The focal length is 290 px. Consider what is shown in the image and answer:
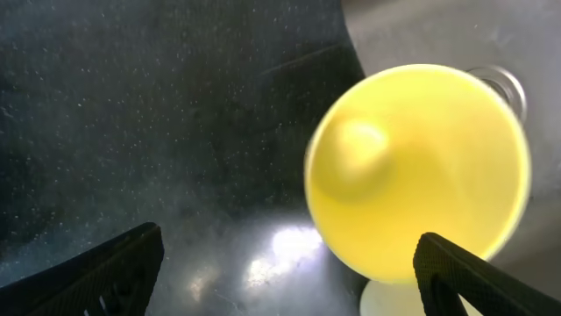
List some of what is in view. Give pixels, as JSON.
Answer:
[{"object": "yellow cup", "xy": [420, 171]}]

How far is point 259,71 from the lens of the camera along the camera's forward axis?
0.586 ft

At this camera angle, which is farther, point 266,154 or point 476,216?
point 266,154

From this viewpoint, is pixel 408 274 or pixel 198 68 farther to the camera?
pixel 198 68

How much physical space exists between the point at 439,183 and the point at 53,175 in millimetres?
219

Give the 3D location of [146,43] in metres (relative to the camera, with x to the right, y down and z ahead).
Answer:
(-0.080, -0.072, 0.177)

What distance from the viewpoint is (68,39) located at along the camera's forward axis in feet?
0.570

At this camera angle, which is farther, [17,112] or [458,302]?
[17,112]

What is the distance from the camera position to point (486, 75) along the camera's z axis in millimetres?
186

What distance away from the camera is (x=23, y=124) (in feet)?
0.569

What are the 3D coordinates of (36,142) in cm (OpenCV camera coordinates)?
(-14.7, -1.0, 17.4)

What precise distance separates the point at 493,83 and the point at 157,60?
22.0cm

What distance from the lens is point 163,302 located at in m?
0.180

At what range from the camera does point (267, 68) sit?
0.586 feet

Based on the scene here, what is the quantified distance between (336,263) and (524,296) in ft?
0.443

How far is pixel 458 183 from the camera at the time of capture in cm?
12.3

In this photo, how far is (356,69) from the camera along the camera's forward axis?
0.594 ft

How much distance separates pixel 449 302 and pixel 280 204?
0.114m
